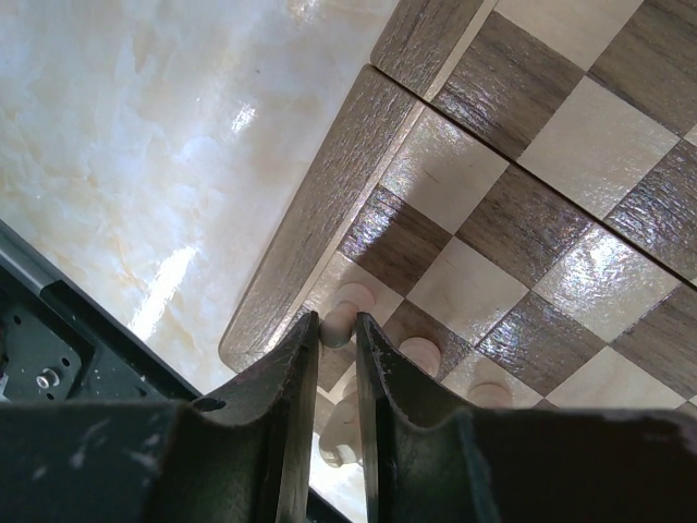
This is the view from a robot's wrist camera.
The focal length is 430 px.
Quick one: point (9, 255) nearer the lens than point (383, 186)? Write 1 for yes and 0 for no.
0

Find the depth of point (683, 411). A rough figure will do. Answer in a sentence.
I'd say 138 millimeters.

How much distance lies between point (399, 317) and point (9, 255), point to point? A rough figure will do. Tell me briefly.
Straight line: 250 millimeters.

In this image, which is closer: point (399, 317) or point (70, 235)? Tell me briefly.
Point (399, 317).

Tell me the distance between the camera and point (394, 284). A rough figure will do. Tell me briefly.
Somewhere near 155 millimeters.

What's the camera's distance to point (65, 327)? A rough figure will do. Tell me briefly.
261 millimeters, roughly.

